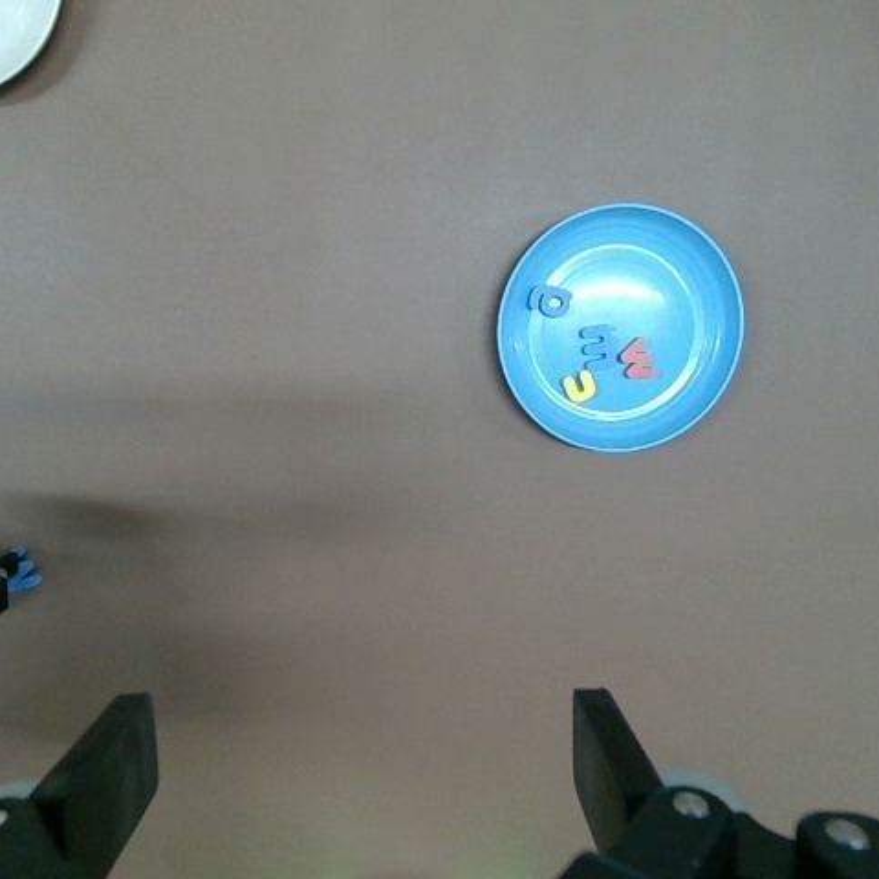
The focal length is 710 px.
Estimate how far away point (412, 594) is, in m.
0.633
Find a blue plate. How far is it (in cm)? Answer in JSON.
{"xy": [683, 367], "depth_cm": 58.3}
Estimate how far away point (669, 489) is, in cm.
61.0
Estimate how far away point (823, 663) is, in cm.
63.6
